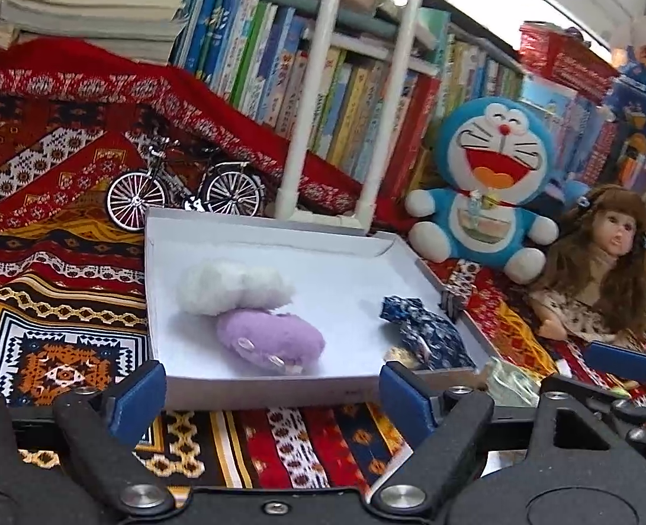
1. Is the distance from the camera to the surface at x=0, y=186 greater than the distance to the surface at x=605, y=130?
No
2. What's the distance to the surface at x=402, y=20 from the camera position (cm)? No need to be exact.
50
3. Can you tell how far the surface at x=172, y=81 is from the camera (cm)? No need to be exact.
41
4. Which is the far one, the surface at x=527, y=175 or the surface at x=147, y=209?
surface at x=527, y=175
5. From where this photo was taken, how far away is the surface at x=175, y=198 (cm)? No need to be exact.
47
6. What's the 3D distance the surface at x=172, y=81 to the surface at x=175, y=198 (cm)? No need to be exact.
13
